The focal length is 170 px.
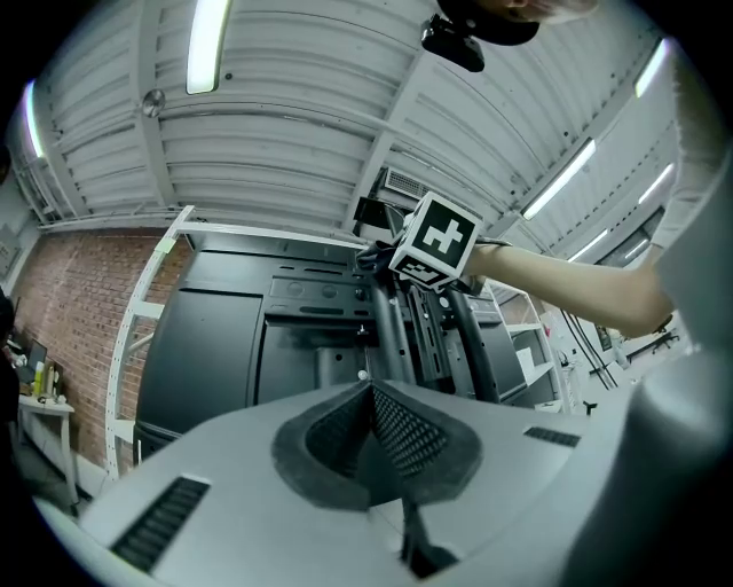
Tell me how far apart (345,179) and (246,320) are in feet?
5.281

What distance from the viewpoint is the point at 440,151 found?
4.094 feet

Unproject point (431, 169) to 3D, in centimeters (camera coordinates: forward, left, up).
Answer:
(139.9, -62.0, 120.8)

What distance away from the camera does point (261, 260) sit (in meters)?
0.433

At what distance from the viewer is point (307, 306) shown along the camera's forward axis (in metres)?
0.306

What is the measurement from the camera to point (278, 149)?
113.4 cm

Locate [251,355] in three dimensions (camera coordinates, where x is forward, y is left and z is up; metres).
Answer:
(0.296, 0.229, -0.123)

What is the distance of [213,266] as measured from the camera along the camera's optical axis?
371 millimetres

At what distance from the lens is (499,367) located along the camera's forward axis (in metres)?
0.479

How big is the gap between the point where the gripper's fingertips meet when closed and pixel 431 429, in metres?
0.055

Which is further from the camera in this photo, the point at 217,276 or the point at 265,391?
the point at 217,276

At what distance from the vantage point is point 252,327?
12.91 inches

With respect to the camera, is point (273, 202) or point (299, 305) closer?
point (299, 305)

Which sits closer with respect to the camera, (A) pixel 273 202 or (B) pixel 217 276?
(B) pixel 217 276

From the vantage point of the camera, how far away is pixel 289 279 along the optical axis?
1.067 ft

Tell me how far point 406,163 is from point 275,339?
68.82 inches

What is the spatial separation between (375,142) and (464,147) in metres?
0.857

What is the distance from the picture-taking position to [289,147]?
1137 millimetres

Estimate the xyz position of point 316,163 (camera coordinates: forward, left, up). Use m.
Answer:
(1.300, 0.450, 1.173)

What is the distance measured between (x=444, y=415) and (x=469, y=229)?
0.525 feet

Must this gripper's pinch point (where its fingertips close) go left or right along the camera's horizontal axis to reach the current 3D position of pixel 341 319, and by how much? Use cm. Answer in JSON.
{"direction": "left", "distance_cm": 5.5}

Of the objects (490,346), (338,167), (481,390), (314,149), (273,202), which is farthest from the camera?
(273,202)

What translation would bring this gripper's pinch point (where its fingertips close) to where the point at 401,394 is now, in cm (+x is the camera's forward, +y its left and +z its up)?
(-2.2, -1.1, -0.3)

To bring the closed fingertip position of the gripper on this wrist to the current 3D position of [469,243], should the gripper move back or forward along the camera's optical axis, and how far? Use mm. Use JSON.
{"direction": "forward", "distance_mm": 42}

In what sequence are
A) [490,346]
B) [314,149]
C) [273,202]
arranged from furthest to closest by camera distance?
[273,202], [314,149], [490,346]

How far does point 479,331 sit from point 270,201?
2.022m

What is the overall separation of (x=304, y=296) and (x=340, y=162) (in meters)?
1.554
